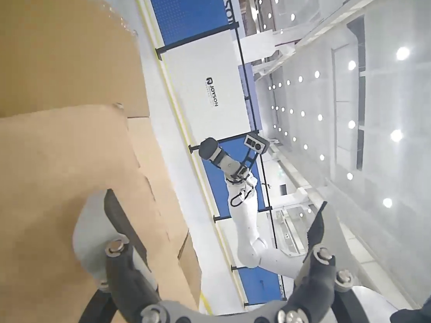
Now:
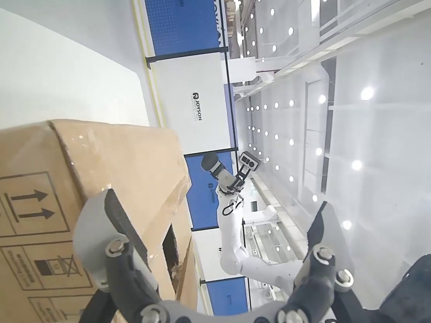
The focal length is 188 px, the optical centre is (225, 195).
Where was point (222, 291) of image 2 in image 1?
[254, 277]
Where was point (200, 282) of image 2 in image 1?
[232, 268]
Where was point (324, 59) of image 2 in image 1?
[349, 20]
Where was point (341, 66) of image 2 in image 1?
[370, 26]
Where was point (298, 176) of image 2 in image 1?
[330, 154]
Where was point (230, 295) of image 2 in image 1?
[263, 280]
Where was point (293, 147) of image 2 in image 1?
[322, 122]
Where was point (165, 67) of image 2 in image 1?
[176, 55]
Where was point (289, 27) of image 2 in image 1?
out of view
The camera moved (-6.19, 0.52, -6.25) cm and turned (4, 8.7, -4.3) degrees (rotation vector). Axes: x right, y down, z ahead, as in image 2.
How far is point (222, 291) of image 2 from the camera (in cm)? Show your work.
Same point in image 1: (254, 277)
Lens distortion: small
Corrected for the turn = (254, 277) rotated by (-4, -8.7, 4.3) degrees = (219, 293)
Shift in x = 219 - 222 = -3 px, too small to triangulate
Depth by eye ≈ 400.8 cm
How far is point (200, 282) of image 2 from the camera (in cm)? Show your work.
Same point in image 1: (232, 268)
Lens distortion: small
Corrected for the turn = (232, 268) rotated by (-4, -8.7, 4.3) degrees = (197, 283)
Shift in x = 197 - 200 = -3 px, too small to triangulate
Depth by eye ≈ 398.0 cm
